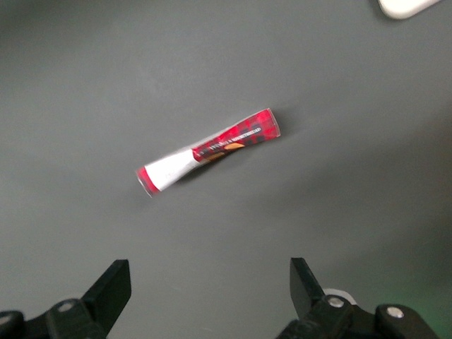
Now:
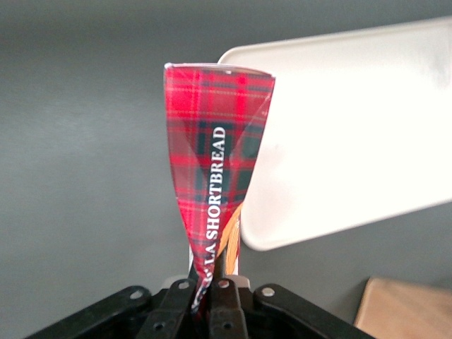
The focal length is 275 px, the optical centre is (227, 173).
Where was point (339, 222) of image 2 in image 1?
out of view
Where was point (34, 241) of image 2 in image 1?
[218, 59]
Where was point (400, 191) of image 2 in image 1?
out of view
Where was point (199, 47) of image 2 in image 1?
out of view
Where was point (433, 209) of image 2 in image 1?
out of view
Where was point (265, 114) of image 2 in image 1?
moved
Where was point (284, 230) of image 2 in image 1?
out of view
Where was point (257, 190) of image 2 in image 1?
out of view
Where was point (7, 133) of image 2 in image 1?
out of view
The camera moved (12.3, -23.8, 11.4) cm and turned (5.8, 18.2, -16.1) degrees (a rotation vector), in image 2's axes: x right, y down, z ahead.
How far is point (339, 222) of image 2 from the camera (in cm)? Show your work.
Match in image 1: out of view, so can't triangulate
Estimated depth: about 41.1 cm
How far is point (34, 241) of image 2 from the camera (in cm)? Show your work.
Match in image 1: (218, 59)
Lens distortion: small
Without the rotation = (218, 59) rotated by (-5.8, -18.2, 16.1) degrees = (159, 76)
Shift in y = 76 - 241 = -165 px
Pixels from centre = 76 - 173 = -97 px
Depth = (focal length * move down - pixels from centre * move ahead) / shift = (275 * (-23.8) - (-97) * 11.4) / (-165) = (-6545 - (-1105.8)) / (-165) = -5439.2 / (-165) = 33.0 cm
